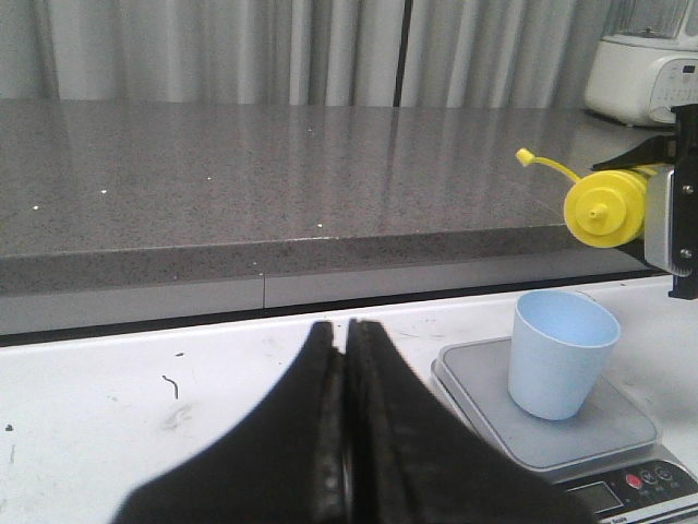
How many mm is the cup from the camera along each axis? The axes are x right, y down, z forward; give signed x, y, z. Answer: (160, 92, 389)
